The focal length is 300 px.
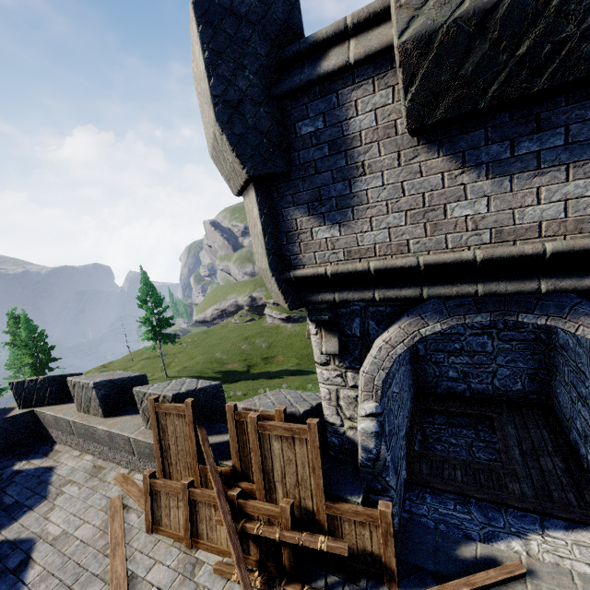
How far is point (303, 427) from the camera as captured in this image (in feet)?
14.3

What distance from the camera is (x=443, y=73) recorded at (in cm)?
240

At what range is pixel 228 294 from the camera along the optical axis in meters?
72.4

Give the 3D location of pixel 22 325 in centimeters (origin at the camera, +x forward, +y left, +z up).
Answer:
(3975, 3671, -416)

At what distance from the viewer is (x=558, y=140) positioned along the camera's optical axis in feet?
8.16

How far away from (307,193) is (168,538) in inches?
250

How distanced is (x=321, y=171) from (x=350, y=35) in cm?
132

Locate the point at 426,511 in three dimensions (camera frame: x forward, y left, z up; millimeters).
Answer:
(5031, -2240, -3687)

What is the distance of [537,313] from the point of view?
305cm

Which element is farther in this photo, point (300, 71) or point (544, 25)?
point (300, 71)

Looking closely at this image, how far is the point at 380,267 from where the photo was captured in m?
3.37

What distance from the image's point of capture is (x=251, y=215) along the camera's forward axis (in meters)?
4.22

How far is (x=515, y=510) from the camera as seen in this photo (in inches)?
189

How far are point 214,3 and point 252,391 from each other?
33117 mm

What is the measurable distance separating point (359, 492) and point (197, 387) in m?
4.09

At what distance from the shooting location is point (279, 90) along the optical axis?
333 centimetres

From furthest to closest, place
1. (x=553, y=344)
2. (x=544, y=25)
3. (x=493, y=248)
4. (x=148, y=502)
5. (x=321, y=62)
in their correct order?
(x=553, y=344) → (x=148, y=502) → (x=321, y=62) → (x=493, y=248) → (x=544, y=25)

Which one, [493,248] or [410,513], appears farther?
[410,513]

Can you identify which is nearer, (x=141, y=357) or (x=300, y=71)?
(x=300, y=71)

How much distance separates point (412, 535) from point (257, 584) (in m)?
2.44

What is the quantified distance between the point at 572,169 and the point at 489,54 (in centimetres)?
118

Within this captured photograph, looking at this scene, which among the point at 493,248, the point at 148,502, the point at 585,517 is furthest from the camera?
the point at 148,502

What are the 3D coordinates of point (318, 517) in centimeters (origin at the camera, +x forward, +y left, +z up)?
(436, -35, -329)
